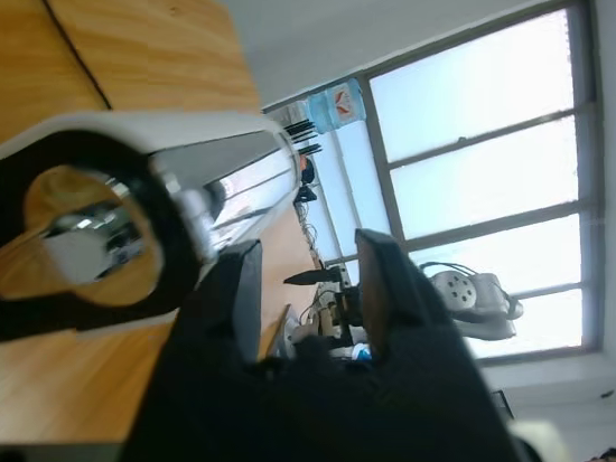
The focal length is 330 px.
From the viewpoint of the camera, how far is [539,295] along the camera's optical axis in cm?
252.2

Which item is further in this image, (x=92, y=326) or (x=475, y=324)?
(x=475, y=324)

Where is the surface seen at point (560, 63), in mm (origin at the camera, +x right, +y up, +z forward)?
(1478, 978, 2067)

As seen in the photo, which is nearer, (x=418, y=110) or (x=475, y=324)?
(x=475, y=324)

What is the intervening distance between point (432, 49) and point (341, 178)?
0.937 m

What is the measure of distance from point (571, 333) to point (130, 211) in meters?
3.350

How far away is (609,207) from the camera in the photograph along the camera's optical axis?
218.8cm

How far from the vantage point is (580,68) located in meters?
2.054

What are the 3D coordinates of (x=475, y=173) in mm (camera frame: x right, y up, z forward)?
(1129, 380, 2332)

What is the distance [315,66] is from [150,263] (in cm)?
227.7

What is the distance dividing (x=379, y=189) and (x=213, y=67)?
1.881m

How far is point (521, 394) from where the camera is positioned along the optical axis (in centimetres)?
256.5

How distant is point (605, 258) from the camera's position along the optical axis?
232.7 centimetres

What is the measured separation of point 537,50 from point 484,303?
2.233 m

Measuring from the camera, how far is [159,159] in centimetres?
13.2

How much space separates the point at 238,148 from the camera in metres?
0.198

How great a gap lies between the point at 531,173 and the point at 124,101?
2.514m

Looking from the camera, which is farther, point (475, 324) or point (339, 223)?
point (339, 223)

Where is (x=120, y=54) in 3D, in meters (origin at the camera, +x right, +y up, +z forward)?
(-0.246, 0.230, 0.453)

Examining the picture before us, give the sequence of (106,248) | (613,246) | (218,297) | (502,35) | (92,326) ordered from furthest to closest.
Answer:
1. (613,246)
2. (502,35)
3. (92,326)
4. (106,248)
5. (218,297)

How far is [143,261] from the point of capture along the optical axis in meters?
0.142

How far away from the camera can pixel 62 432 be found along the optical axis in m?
0.247

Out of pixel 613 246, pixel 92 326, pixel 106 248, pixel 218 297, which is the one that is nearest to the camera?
pixel 218 297
